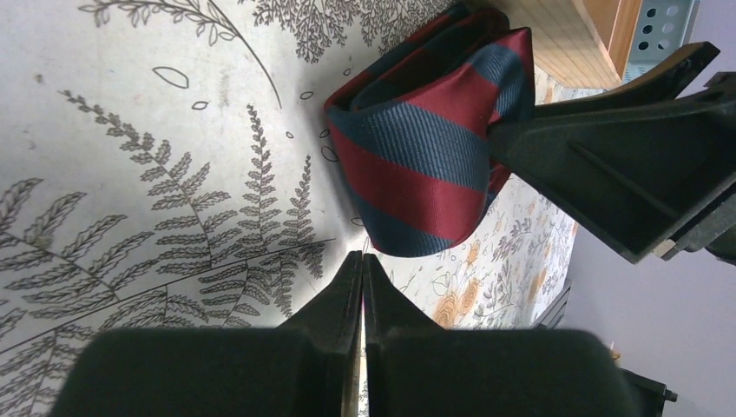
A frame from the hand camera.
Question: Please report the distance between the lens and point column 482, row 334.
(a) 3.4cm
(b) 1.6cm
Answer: a

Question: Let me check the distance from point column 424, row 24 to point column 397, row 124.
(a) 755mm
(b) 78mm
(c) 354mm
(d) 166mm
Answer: b

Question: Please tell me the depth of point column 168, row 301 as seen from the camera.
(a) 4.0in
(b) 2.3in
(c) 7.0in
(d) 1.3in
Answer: a

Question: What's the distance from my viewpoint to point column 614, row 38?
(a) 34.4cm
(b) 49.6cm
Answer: a

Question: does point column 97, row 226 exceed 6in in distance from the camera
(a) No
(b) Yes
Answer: a

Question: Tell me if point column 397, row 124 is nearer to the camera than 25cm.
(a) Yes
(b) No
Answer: a

